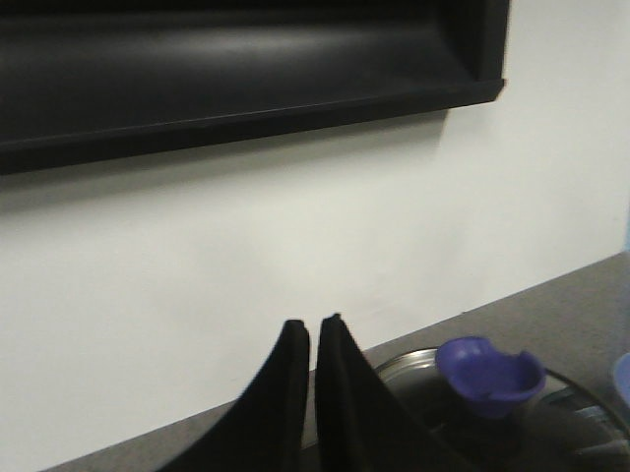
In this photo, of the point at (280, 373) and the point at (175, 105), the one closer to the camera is the point at (280, 373).
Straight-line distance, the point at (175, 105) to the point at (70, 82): 7cm.
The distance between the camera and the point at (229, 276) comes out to 49cm.
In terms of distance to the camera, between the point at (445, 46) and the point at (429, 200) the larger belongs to the point at (429, 200).
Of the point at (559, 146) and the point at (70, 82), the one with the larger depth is the point at (559, 146).
